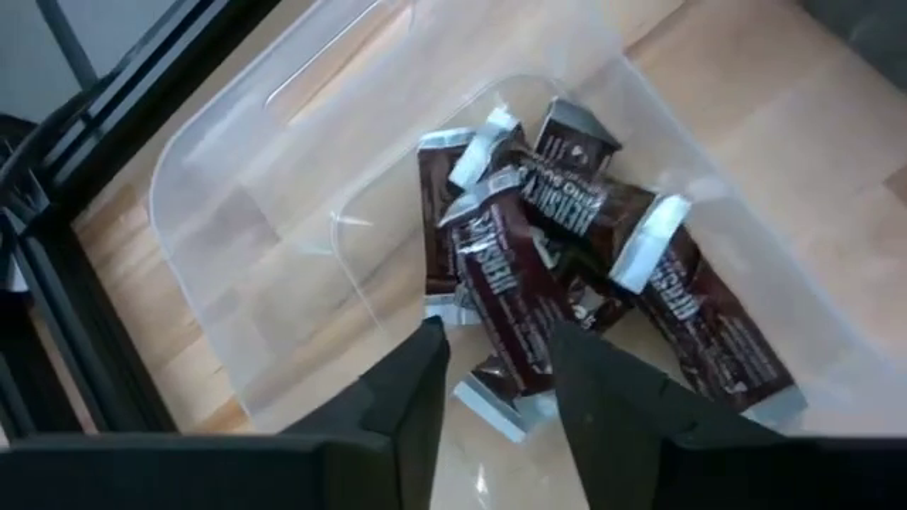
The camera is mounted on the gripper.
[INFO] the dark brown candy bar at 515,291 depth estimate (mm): 154
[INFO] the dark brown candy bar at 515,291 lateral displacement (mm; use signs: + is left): -9
